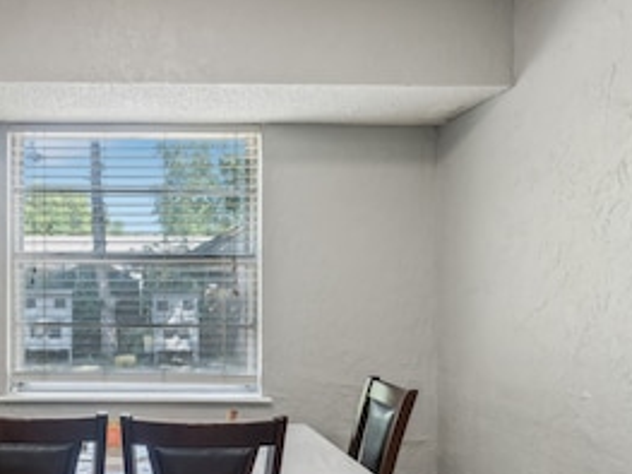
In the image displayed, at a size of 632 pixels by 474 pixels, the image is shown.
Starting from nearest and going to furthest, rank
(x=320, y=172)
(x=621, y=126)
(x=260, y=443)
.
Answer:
1. (x=260, y=443)
2. (x=621, y=126)
3. (x=320, y=172)

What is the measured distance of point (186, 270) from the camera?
3388 millimetres

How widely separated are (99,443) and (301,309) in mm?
1874

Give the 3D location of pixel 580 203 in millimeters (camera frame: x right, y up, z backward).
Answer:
(833, 98, -2570)

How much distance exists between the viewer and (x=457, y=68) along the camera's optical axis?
3.04 metres

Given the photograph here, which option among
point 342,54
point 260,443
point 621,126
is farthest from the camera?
point 342,54

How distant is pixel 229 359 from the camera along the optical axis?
3.41 metres

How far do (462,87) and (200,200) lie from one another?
1.27m

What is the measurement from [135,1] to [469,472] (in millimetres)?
2461

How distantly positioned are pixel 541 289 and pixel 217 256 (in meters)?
1.45

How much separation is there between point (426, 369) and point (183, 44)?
194 cm

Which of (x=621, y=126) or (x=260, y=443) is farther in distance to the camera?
(x=621, y=126)

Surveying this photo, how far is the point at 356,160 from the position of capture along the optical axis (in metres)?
3.53

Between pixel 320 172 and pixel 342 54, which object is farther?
pixel 320 172

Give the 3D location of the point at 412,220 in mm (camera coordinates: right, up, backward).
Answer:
(428, 70, -3577)

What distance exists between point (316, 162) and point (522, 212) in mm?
1014

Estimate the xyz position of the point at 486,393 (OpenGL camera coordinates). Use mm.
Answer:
(679, -669, -3092)

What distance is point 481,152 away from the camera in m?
3.23

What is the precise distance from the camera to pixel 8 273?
3.09 metres

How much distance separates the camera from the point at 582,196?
256 centimetres

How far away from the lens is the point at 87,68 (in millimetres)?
2652

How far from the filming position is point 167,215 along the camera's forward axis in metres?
3.38

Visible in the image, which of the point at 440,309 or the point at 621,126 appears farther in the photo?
the point at 440,309
